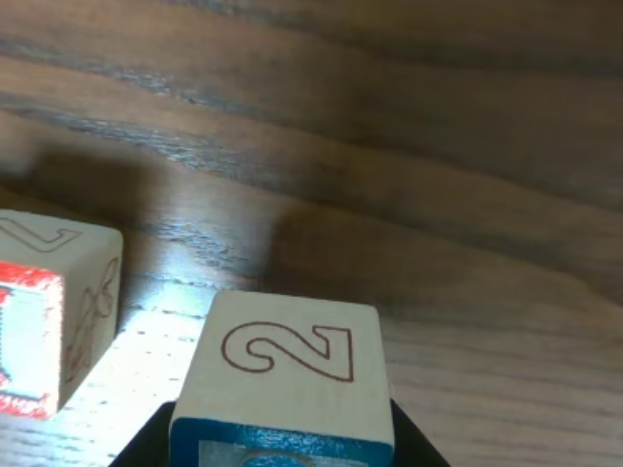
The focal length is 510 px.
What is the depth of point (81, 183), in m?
0.113
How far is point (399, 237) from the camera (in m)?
0.111
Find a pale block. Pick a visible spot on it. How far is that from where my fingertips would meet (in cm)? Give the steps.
Where the fingertips would meet: at (265, 438), depth ≈ 9.5 cm
Pale block: at (283, 426), depth ≈ 7.1 cm
Forward = object depth − fingertip depth = 7.1 − 9.5 = -2.4 cm
Right of the fingertips ≈ 0.2 cm
Down from the fingertips ≈ -1.0 cm
Distance = √(forward² + right² + down²) = √((-2.4)² + 0.2² + (-1.0)²) = 2.6 cm
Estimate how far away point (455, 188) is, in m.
0.108
